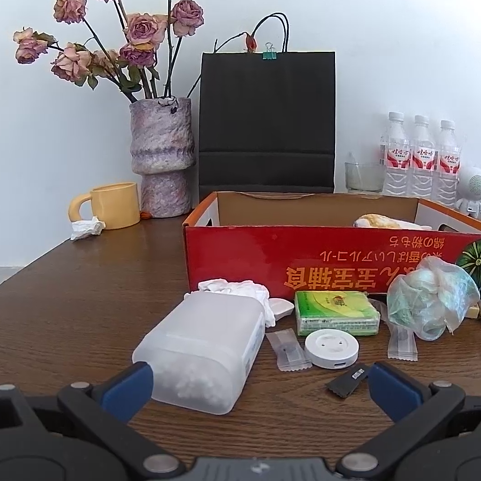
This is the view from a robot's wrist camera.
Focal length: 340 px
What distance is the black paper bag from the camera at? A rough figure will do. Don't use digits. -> Fifty-eight centimetres.
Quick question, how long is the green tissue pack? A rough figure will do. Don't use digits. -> Seven centimetres.
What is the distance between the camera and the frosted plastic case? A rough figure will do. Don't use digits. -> Nineteen centimetres.
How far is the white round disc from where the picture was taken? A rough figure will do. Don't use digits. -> Twenty-four centimetres.
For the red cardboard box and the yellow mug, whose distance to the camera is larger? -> The yellow mug.
